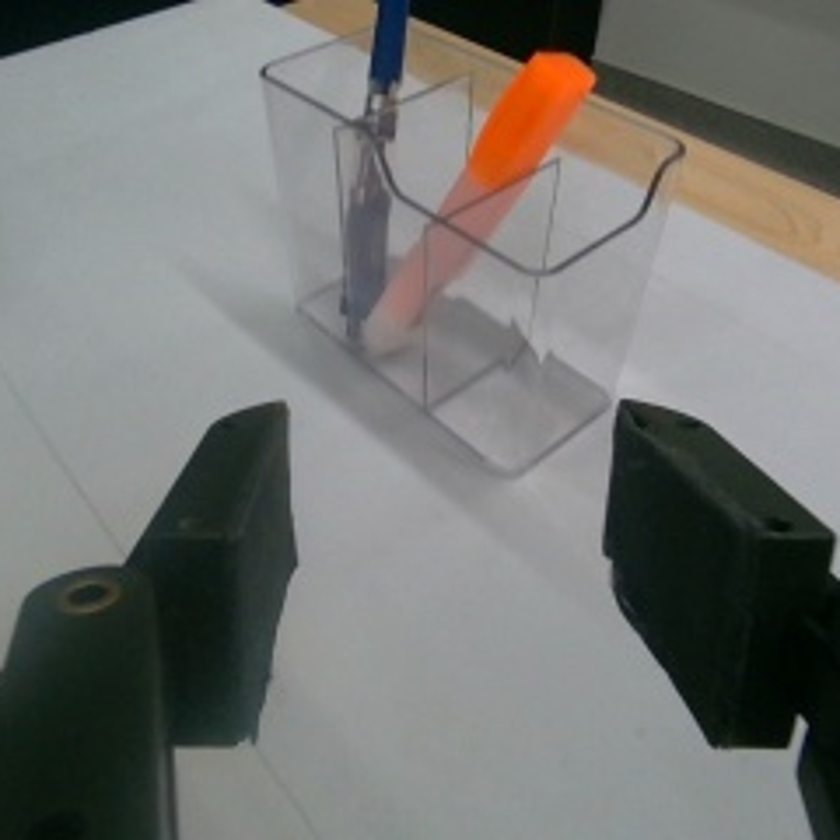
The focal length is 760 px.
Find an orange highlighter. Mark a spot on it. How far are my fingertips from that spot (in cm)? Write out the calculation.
Where the fingertips would meet: at (443, 462), depth: about 11.2 cm
Orange highlighter: at (502, 148), depth: about 22.8 cm
Forward = object depth - fingertip depth = 22.8 - 11.2 = 11.6 cm
Right of the fingertips: about 2.7 cm
Down from the fingertips: about -8.7 cm
Distance = sqrt(forward^2 + right^2 + down^2) = sqrt(11.6^2 + 2.7^2 + (-8.7)^2) = 14.7 cm
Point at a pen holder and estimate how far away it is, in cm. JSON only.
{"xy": [554, 334], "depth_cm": 21.8}
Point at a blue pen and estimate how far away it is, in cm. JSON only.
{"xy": [390, 47], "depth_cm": 26.6}
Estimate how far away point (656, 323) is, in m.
0.312
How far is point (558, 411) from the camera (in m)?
0.252
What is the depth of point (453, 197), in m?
0.244
